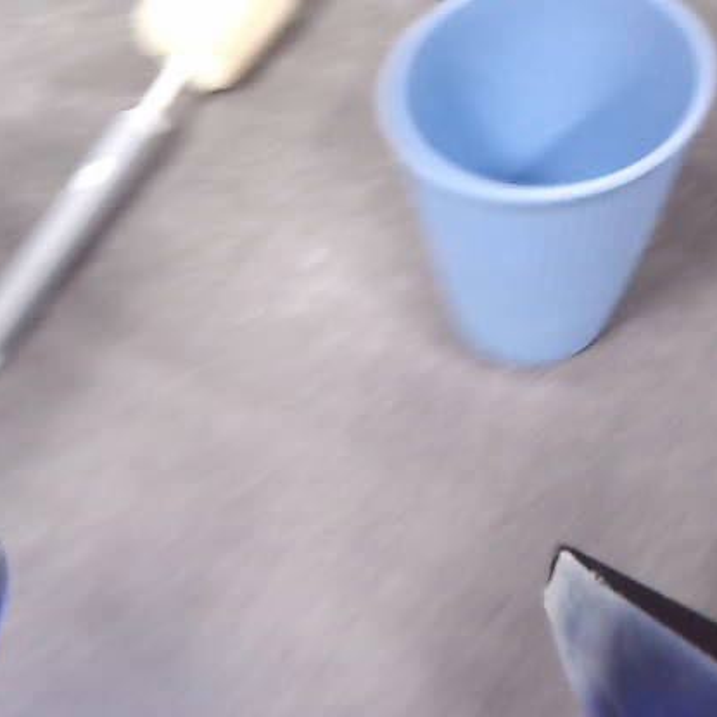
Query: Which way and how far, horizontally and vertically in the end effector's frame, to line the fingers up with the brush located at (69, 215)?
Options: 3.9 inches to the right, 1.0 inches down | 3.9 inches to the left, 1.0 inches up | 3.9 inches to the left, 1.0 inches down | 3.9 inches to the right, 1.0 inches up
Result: 3.9 inches to the left, 1.0 inches up
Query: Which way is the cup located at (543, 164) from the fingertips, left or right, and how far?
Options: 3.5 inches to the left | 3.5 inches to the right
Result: 3.5 inches to the right
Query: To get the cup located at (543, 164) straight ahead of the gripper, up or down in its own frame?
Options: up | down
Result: up
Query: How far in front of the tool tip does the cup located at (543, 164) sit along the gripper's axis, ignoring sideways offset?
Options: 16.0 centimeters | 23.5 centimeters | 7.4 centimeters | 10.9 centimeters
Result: 16.0 centimeters
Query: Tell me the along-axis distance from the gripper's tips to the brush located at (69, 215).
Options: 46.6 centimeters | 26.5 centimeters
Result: 26.5 centimeters
